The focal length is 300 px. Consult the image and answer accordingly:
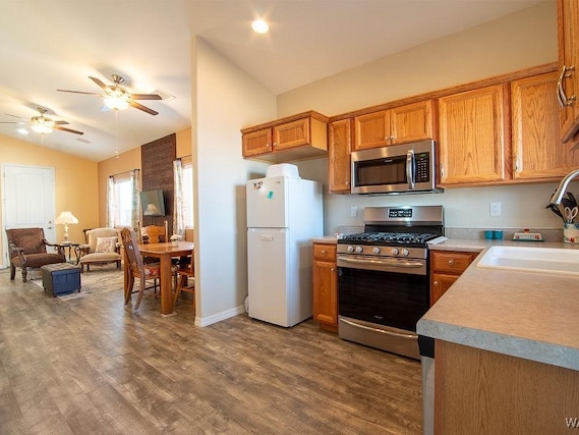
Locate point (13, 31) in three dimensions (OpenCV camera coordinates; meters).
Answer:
(-2.98, -2.01, 3.29)

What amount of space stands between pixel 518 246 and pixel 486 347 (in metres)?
1.86

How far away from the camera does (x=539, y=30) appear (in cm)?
227

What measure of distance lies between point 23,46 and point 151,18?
1.90m

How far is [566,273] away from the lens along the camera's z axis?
1.05 metres

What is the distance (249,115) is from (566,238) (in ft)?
10.6

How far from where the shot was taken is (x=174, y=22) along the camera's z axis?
2.93 m

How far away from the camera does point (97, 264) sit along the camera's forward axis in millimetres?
6170

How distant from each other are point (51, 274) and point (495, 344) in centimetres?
538

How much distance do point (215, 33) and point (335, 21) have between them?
1.19 meters

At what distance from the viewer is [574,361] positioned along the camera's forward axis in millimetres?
499

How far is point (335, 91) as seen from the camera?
3.43 meters

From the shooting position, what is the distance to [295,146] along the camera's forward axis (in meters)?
3.08

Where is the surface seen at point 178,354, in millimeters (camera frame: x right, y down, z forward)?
(-922, 1136, 2506)

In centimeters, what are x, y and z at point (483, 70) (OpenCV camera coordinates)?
(167, -126, 253)

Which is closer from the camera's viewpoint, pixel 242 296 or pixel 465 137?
pixel 465 137

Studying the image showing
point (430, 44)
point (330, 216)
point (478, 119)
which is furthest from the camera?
point (330, 216)

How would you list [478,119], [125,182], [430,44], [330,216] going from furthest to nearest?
1. [125,182]
2. [330,216]
3. [430,44]
4. [478,119]

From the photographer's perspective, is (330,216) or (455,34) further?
(330,216)

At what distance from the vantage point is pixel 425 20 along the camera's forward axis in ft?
8.35

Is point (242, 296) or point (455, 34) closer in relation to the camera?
point (455, 34)

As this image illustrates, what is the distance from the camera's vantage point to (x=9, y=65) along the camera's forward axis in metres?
4.05

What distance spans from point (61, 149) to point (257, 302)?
25.2 feet
